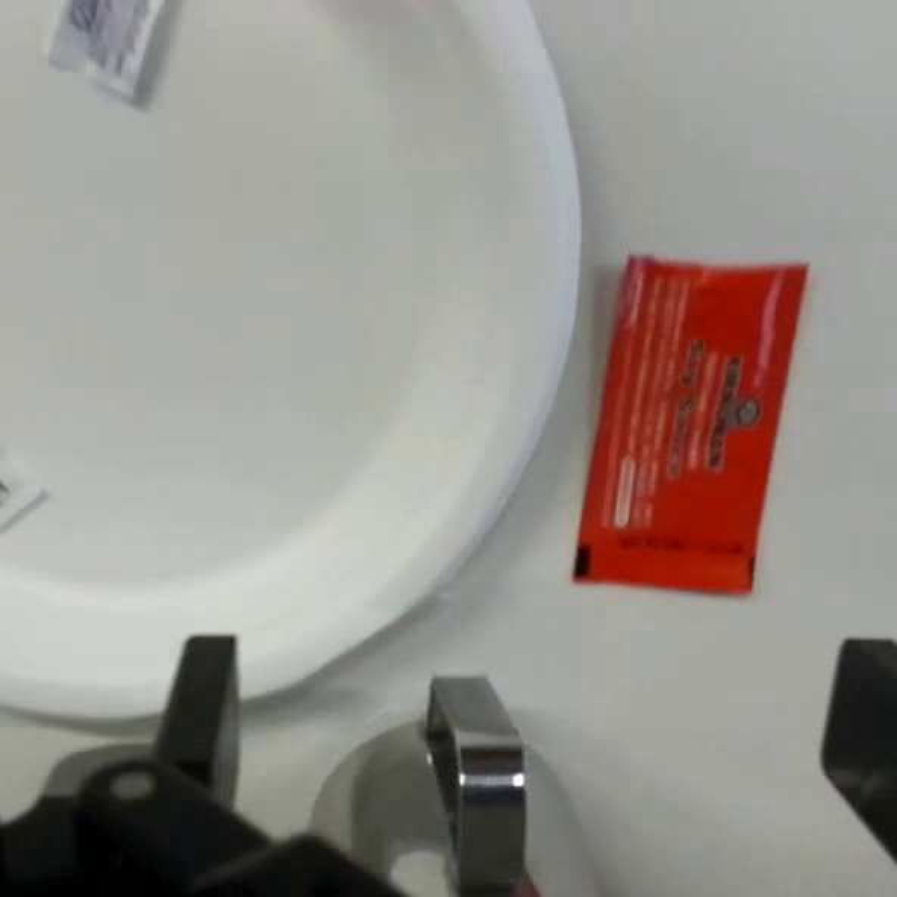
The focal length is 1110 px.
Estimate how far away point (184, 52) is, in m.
0.261
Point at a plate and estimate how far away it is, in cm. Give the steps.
Pixel: (103, 358)
Endpoints: (90, 81), (90, 715)
Size in the image = 715 − 81 = 634 px
Real size ≈ 15.7 cm
Distance = focal length × real size ÷ size in the image = 1110 × 15.7 ÷ 634 = 27.5 cm
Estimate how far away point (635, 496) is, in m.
0.295
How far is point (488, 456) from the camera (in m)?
0.275
